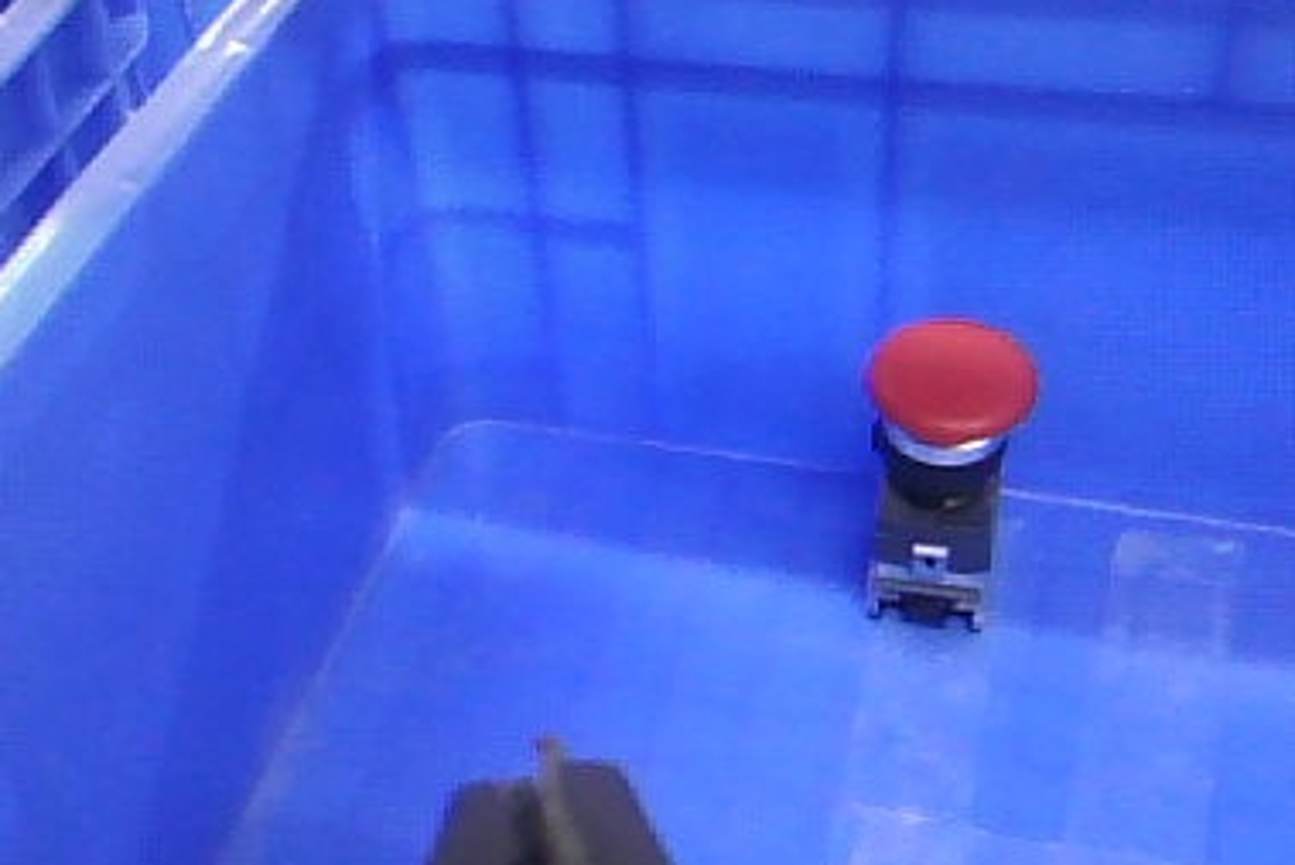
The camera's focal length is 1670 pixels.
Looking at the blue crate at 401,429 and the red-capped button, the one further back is the blue crate.
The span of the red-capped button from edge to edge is 1.4 inches.
